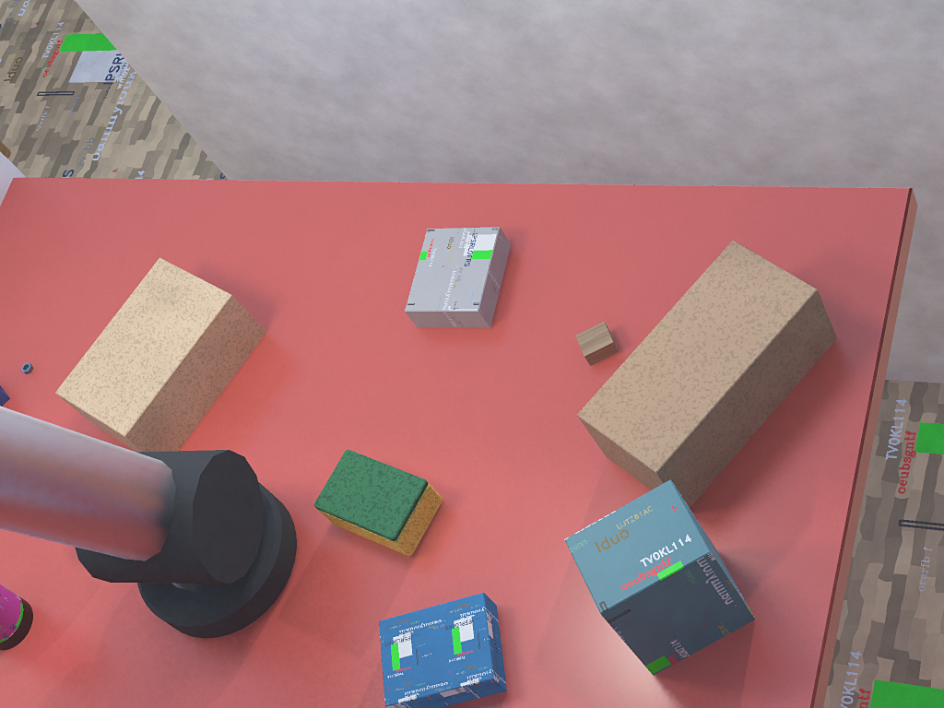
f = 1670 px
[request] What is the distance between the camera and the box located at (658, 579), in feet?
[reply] 3.7 ft
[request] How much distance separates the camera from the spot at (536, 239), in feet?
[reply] 4.8 ft
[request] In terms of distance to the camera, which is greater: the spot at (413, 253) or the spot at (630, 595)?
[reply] the spot at (413, 253)
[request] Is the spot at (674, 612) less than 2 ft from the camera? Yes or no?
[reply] no
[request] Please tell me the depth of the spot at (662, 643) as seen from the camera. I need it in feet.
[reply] 3.9 ft
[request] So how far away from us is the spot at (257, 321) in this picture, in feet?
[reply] 5.1 ft
